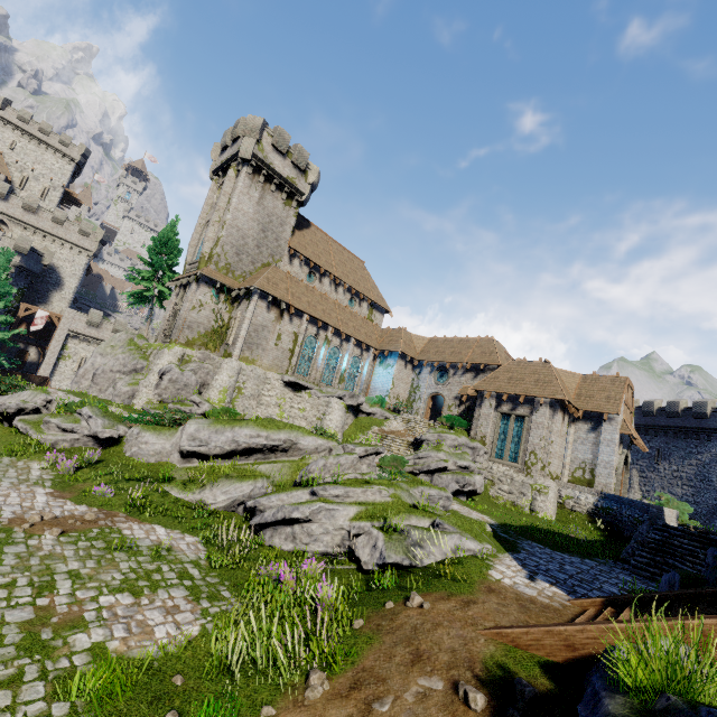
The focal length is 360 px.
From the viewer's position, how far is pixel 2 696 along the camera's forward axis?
15.7 ft

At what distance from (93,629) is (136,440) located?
465 inches

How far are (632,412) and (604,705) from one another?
31265 millimetres

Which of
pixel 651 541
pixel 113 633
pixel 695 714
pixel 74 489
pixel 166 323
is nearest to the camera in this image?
pixel 695 714

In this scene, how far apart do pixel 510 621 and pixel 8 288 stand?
124 ft

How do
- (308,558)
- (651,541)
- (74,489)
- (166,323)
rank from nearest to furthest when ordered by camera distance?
1. (308,558)
2. (74,489)
3. (651,541)
4. (166,323)

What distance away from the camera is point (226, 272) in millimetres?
29281

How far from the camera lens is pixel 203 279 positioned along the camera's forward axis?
27969 millimetres

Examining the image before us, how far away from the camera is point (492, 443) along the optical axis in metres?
27.0

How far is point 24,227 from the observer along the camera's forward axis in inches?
1831

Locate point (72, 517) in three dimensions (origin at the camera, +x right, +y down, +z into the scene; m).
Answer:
(-8.48, 4.69, 10.62)

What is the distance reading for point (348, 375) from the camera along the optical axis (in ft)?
116

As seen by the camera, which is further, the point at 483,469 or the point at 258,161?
the point at 258,161

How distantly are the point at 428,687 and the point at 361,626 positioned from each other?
6.50 ft

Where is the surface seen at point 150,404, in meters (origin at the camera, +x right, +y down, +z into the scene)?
(-13.96, 3.12, 24.08)

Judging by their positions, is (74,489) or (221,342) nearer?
(74,489)

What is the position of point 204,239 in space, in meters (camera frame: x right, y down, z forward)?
(-12.52, -9.70, 29.14)

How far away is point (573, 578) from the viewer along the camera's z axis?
33.7ft

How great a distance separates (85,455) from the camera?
48.3ft

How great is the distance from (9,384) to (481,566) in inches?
965

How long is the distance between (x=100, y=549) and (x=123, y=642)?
3856 millimetres

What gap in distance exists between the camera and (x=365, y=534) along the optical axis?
37.6 feet

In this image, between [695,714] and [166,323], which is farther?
[166,323]
